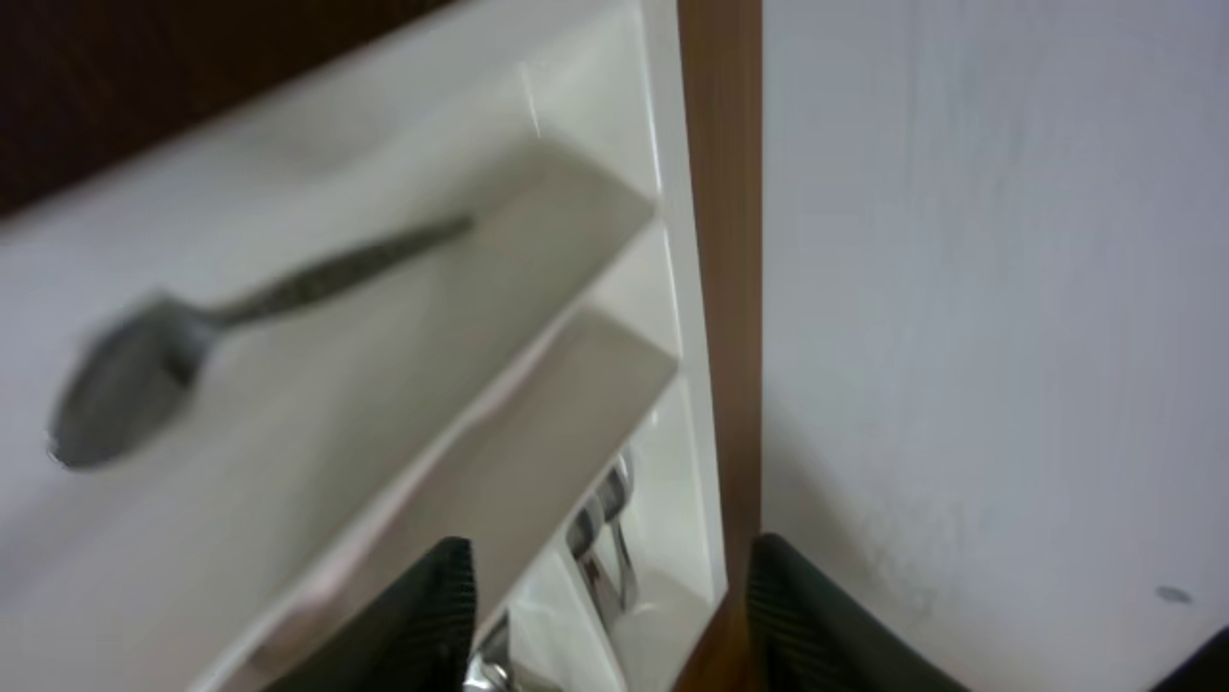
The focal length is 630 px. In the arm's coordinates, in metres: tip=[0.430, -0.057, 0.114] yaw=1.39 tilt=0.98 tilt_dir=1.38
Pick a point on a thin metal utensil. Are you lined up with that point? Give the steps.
Thin metal utensil: pixel (143, 364)
Spot straight below the gripper: (215, 356)
Gap right in the picture ≈ -0.015 m
Gap up in the picture ≈ 0.005 m
Picture right, in the arm's axes = (cos(yaw), sin(yaw)) = (cos(1.39), sin(1.39)) = (0.180, 0.984)
Picture up, in the arm's axes = (-sin(yaw), cos(yaw)) = (-0.984, 0.180)
Move = gap right * picture right + gap up * picture up = -0.015 * (0.180, 0.984) + 0.005 * (-0.984, 0.180) = (-0.008, -0.014) m
New position = tip + move = (0.430, -0.057) + (-0.008, -0.014) = (0.422, -0.071) m
Distance to move = sqrt((-0.008)^2 + (-0.014)^2) = 0.016 m
Lined up (within 0.02 m)? 0.016 < 0.02, so yes
